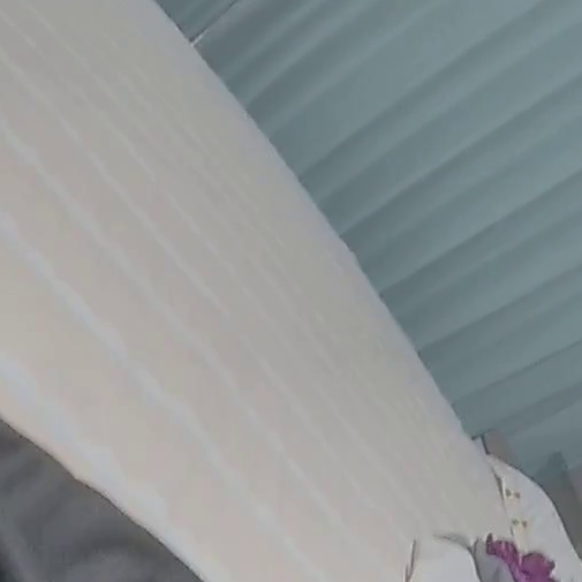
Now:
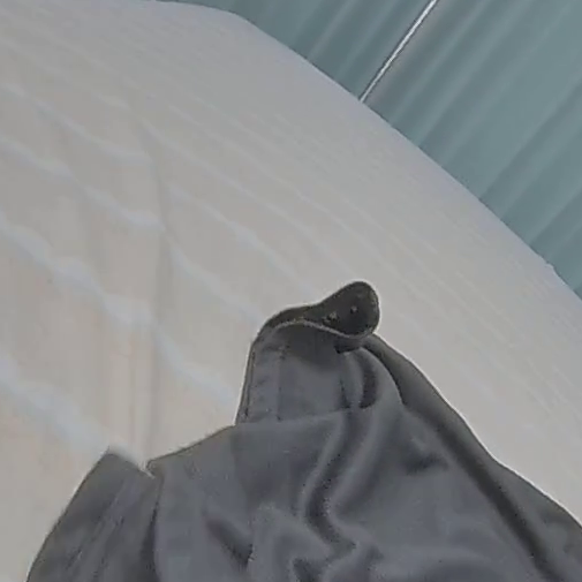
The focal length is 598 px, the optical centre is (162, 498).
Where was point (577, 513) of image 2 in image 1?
[207, 536]
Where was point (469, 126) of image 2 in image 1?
[309, 93]
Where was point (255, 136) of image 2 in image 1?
out of view
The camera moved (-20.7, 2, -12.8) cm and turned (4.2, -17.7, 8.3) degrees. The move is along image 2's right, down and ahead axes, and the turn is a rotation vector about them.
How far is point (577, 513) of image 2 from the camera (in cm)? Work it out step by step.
In image 1: (207, 536)
Lens distortion: too large to triangulate
Depth by eye ≈ 41.3 cm
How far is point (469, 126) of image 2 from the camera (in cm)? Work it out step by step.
In image 1: (309, 93)
Lens distortion: too large to triangulate
Depth by eye ≈ 126.6 cm
